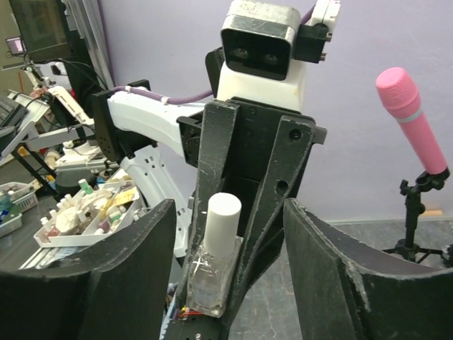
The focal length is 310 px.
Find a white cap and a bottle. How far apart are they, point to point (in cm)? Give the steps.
White cap: at (220, 225), depth ≈ 14.6 cm
Bottle: at (215, 259), depth ≈ 15.8 cm
Offset across the image ≈ 2.0 cm
Depth offset = 15.8 - 14.6 = 1.2 cm
Total distance = √(offset across the image² + depth offset²) = √(2.0² + 1.2²) = 2.3 cm
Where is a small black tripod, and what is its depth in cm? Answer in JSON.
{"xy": [429, 182], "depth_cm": 48.9}
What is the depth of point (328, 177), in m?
0.79
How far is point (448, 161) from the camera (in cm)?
72.0
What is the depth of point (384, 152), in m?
0.73
